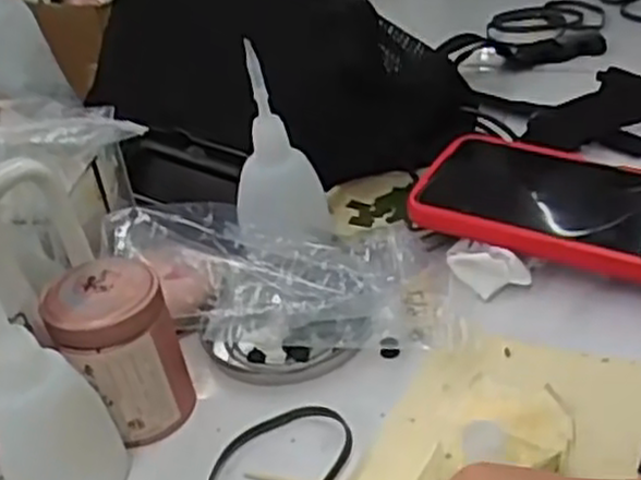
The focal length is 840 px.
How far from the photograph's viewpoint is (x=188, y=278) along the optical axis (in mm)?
403

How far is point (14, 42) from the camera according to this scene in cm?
50.6

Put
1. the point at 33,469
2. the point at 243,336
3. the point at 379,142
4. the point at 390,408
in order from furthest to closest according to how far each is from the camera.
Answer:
the point at 379,142
the point at 243,336
the point at 390,408
the point at 33,469

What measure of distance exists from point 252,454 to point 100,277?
0.091 meters

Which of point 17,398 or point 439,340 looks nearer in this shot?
point 17,398

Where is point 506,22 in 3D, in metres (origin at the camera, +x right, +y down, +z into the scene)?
(0.150, -0.175, 0.682)

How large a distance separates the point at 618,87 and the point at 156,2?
280mm

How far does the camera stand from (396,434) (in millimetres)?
332

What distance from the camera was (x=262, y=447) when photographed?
0.334 m

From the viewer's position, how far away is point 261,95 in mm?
392

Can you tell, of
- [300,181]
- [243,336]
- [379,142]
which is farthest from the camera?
[379,142]

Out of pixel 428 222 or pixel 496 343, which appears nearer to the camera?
pixel 496 343

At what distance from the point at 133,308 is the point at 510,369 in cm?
15.7

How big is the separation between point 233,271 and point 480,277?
0.114 m

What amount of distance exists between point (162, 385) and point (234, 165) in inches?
6.20

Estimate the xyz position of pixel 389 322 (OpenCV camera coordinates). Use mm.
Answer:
(31, 36, 369)

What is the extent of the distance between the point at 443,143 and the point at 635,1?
31.6cm

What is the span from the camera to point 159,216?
1.267 ft

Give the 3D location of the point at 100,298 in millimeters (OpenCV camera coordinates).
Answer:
(-82, 22, 325)

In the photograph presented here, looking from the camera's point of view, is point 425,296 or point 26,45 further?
point 26,45

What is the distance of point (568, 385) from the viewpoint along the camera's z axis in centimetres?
35.0

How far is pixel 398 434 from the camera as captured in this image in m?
0.332

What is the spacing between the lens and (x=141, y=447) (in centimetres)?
34.7
